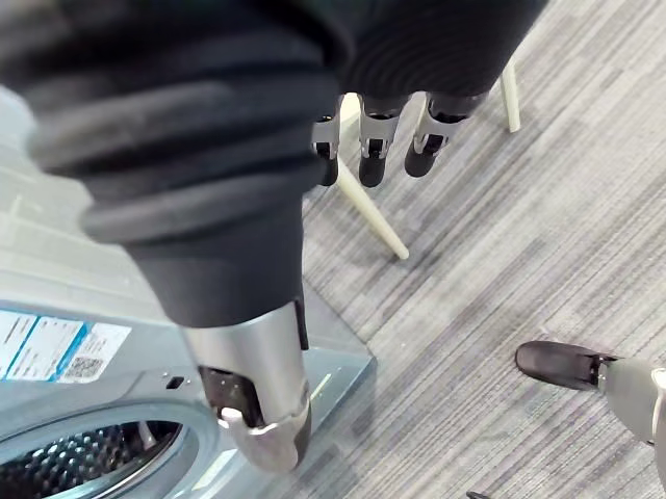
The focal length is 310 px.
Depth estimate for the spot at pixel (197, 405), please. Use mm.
It's about 365 mm away.
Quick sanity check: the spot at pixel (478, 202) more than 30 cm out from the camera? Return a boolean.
true
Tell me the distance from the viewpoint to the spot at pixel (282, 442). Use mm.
Looks like 65 mm.
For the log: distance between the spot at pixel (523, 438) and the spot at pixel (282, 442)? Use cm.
I get 61 cm.
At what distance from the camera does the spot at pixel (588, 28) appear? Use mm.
It's about 631 mm away.
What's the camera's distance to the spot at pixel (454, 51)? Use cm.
It's 6 cm away.
